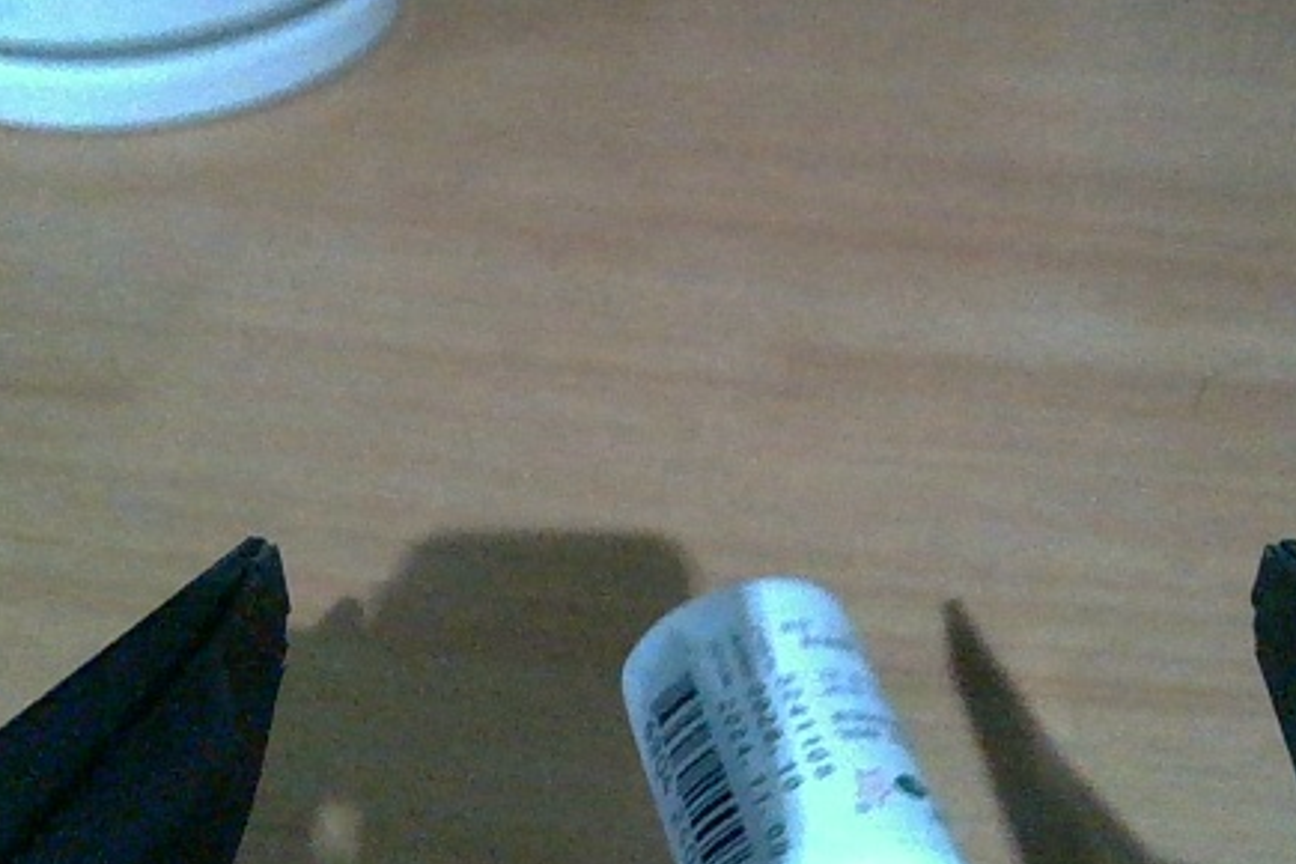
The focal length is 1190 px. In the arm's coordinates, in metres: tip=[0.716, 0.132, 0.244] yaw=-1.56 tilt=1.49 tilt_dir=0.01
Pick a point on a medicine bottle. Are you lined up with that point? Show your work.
Medicine bottle: at (788, 805)
Where the gripper would land, going straight down: (744, 801)
Offset right in the image ≈ 0.005 m
Offset up in the image ≈ -0.001 m
Image right, in the arm's axes = (cos(yaw), sin(yaw)) = (cos(-1.56), sin(-1.56)) = (0.011, -1.000)
Image up, in the arm's axes = (-sin(yaw), cos(yaw)) = (1.000, 0.011)
Move = offset right × image right + offset up × image up = 0.005 × (0.011, -1.000) + (-0.001) × (1.000, 0.011) = (-0.001, -0.005) m
Goal = tip + move = (0.716, 0.132) + (-0.001, -0.005) = (0.715, 0.127) m
Length of the move = √((-0.001)² + (-0.005)²) = 0.005 m
Lined up (within 0.02 m)? 0.005 < 0.02, so yes
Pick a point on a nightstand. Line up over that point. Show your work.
Nightstand: at (963, 189)
Where the gripper would land, going straight down: (744, 801)
Offset right in the image ≈ 0.056 m
Offset up in the image ≈ 0.153 m
Image right, in the arm's axes = (cos(yaw), sin(yaw)) = (cos(-1.56), sin(-1.56)) = (0.011, -1.000)
Image up, in the arm's axes = (-sin(yaw), cos(yaw)) = (1.000, 0.011)
Move = offset right × image right + offset up × image up = 0.056 × (0.011, -1.000) + 0.153 × (1.000, 0.011) = (0.154, -0.054) m
Goal = tip + move = (0.716, 0.132) + (0.154, -0.054) = (0.870, 0.078) m
Length of the move = √(0.154² + (-0.054)²) = 0.163 m
Lined up before moving (within 0.02 m)? 0.163 ≥ 0.02, so no
